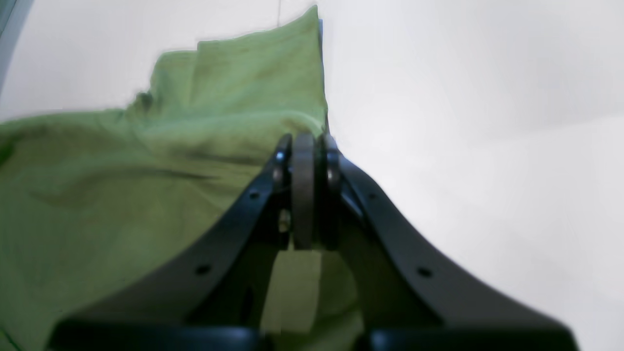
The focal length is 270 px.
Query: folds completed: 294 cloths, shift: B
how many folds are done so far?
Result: 294 cloths
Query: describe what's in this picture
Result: A dark gripper reaches in from the bottom edge over a bunched-up green cloth lying on a plain pale surface.
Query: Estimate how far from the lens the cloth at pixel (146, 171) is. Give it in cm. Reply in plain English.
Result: It's roughly 19.9cm from the lens.
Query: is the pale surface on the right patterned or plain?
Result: It's plain, with no obvious pattern.
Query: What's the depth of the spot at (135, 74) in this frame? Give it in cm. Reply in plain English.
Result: Close to 26.8cm.
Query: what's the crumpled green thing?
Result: It's a piece of cloth.
